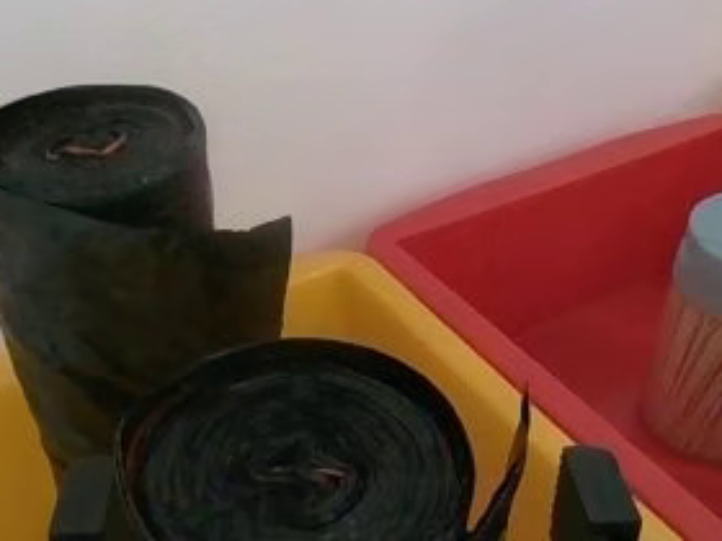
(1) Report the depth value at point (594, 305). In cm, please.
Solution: 43.3
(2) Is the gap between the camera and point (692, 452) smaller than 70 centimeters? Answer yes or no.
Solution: Yes
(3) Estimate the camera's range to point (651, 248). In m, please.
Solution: 0.438
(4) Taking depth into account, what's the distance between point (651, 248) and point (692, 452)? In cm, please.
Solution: 10.8
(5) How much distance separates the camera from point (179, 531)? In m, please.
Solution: 0.133
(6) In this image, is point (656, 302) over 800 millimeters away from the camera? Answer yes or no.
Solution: No
